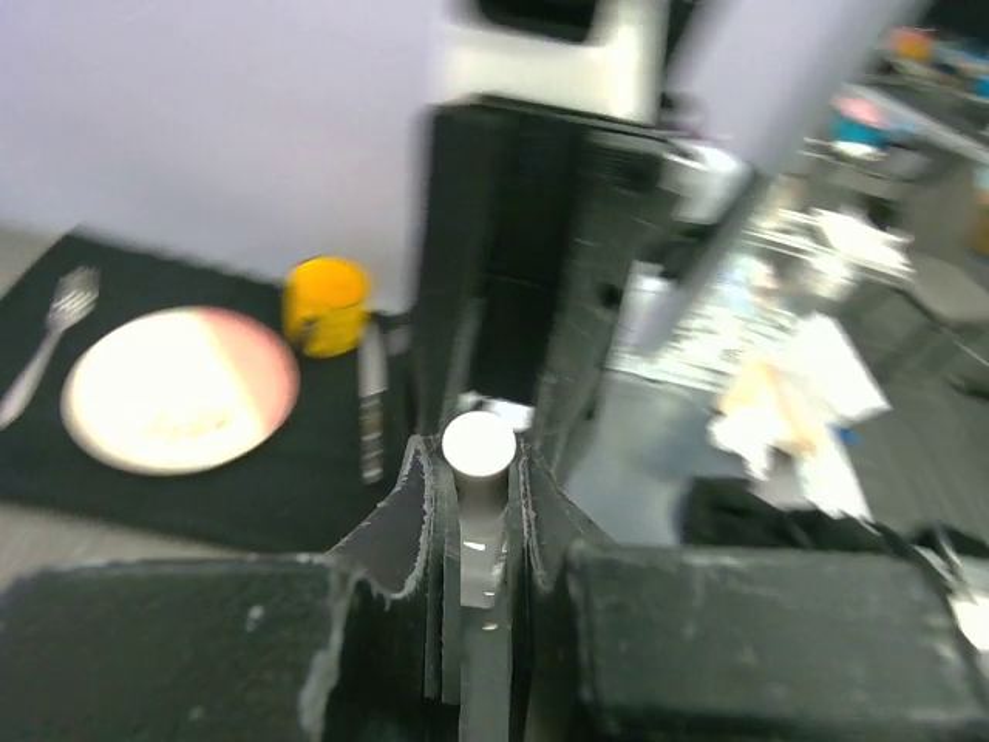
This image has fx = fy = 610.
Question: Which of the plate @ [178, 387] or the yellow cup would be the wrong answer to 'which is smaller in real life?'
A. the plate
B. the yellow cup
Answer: A

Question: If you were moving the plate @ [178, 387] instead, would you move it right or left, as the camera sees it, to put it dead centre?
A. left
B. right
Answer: B

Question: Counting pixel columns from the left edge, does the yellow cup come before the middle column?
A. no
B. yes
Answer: B

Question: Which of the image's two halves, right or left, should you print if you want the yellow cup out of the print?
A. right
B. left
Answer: A

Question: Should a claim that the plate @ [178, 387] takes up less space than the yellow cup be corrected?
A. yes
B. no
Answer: A

